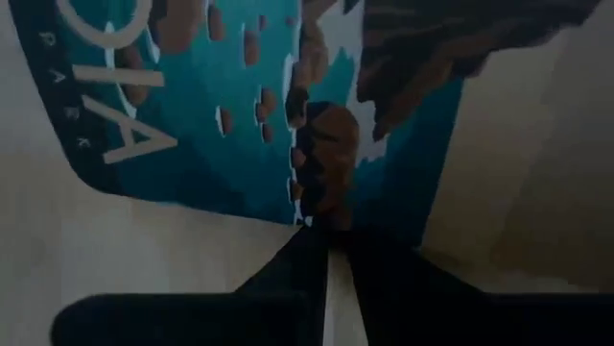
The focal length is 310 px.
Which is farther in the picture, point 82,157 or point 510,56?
point 82,157

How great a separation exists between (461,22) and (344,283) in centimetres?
7.1

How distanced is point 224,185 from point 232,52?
0.120 ft

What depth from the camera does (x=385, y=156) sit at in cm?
7.8

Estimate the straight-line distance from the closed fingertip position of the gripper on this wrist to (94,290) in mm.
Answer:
90

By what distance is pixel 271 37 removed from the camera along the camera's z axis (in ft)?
0.251

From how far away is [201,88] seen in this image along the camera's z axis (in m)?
0.085

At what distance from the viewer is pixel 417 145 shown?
0.075 meters

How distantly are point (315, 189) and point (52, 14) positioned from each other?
9.1cm

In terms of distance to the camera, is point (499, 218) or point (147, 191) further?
point (147, 191)

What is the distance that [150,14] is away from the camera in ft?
0.269

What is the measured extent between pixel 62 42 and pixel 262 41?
0.063m

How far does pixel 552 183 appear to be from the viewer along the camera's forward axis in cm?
6.6

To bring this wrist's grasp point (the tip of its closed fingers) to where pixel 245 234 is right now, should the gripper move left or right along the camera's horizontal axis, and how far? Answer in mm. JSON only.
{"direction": "left", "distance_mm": 30}

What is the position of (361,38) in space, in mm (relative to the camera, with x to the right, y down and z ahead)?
(12, -32, 72)

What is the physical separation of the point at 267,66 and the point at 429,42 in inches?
1.53

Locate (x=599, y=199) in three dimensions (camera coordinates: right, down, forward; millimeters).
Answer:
(60, 5, 64)

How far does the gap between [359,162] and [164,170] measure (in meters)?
0.058

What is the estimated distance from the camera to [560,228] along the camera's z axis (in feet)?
0.223

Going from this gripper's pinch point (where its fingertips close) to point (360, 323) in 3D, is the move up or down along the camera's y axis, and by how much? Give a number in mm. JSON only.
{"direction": "down", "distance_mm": 24}

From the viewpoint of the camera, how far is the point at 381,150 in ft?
0.255

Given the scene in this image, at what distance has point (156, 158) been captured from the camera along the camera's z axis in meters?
0.093

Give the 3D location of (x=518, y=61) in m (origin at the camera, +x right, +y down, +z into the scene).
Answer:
(0.044, -0.024, 0.065)

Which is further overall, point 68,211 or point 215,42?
point 68,211

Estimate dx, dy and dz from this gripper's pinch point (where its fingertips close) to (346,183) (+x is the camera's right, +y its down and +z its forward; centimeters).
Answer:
(-0.1, -1.6, -2.7)
